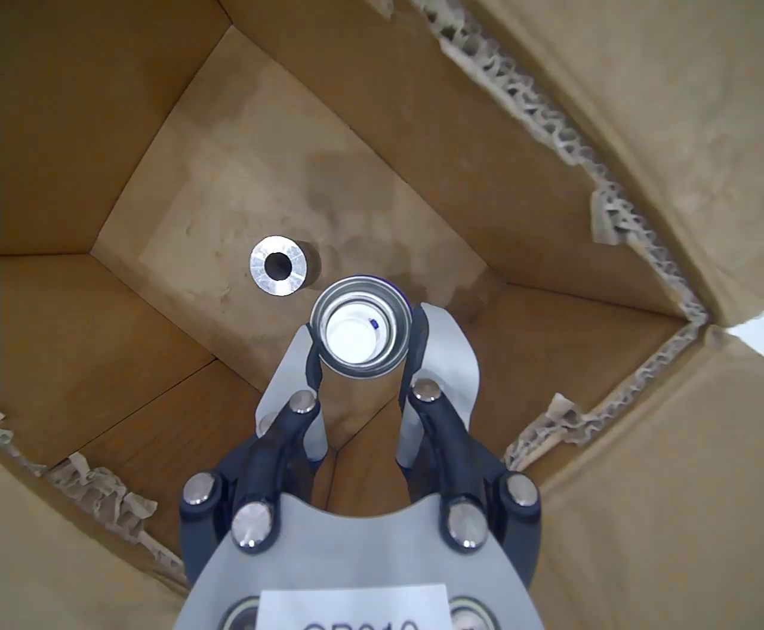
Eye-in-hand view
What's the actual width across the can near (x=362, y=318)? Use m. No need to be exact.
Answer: 0.04 metres
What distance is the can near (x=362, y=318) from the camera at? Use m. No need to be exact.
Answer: 0.11 metres
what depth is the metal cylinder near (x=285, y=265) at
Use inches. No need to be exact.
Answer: 8 inches
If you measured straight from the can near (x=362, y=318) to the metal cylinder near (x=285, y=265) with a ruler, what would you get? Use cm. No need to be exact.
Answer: 12 centimetres
